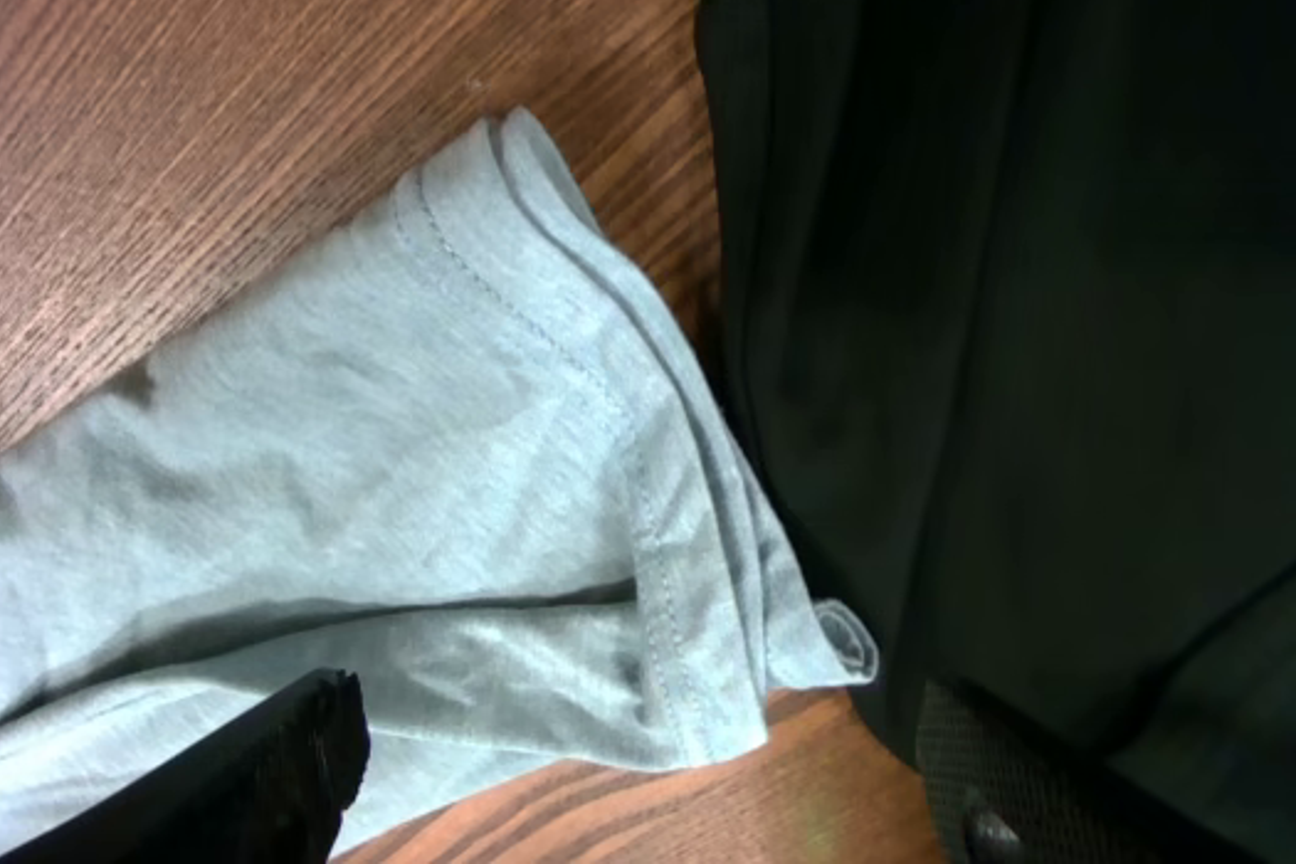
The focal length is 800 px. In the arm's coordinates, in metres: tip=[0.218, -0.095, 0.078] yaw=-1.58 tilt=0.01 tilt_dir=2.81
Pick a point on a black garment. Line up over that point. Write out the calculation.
Black garment: at (1080, 181)
Going straight down, the gripper lands at: (645, 426)
Gap right in the picture ~ 0.083 m
Gap up in the picture ~ 0.048 m
Picture right, in the arm's axes = (cos(yaw), sin(yaw)) = (cos(-1.58), sin(-1.58)) = (-0.009, -1.000)
Picture up, in the arm's axes = (-sin(yaw), cos(yaw)) = (1.000, -0.009)
Move = gap right * picture right + gap up * picture up = 0.083 * (-0.009, -1.000) + 0.048 * (1.000, -0.009) = (0.047, -0.083) m
New position = tip + move = (0.218, -0.095) + (0.047, -0.083) = (0.265, -0.178) m
Length of the move = sqrt(0.047**2 + (-0.083)**2) = 0.095 m
Lined up before moving (within 0.02 m)? 0.095 >= 0.02, so no
